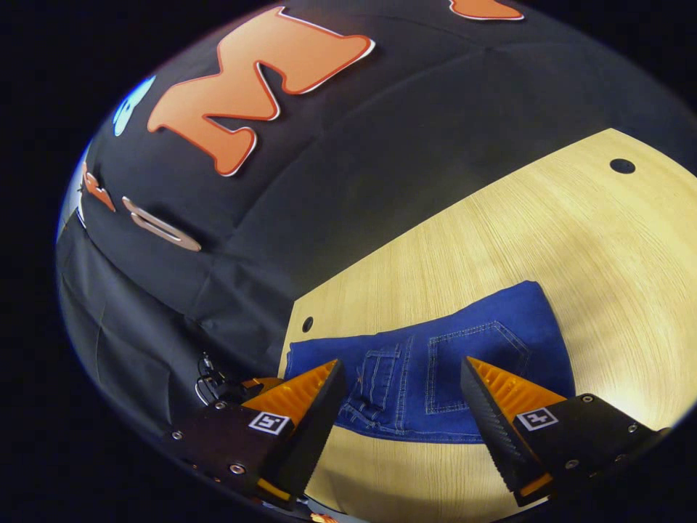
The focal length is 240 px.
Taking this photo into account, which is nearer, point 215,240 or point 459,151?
point 459,151

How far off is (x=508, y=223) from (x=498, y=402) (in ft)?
1.112

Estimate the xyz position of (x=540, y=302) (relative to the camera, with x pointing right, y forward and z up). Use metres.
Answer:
(0.195, 0.175, -0.048)

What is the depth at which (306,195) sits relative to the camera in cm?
42.6

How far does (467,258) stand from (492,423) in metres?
0.321

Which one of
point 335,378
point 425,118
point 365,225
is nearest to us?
point 335,378

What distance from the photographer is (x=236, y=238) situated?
512 millimetres

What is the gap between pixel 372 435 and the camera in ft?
0.754

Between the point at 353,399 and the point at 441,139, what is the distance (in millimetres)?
484

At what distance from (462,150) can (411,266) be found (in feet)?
0.893

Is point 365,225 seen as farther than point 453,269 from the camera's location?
Yes

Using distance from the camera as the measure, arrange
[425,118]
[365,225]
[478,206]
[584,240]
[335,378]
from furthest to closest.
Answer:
[365,225] → [478,206] → [425,118] → [584,240] → [335,378]

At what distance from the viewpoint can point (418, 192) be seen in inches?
16.61

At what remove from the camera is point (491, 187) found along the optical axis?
38.0 centimetres

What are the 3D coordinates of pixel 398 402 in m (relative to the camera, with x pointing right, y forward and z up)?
(0.051, 0.228, -0.193)

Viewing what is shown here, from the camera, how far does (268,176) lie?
15.15 inches

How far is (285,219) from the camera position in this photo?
47.5cm

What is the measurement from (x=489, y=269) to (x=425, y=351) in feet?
0.554

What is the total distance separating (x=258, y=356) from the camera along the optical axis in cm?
84.8

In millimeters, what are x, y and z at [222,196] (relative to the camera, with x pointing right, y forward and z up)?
(-265, 409, 148)

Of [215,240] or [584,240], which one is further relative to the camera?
[215,240]

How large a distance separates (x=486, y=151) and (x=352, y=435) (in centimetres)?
62.6

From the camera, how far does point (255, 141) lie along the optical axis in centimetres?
32.0
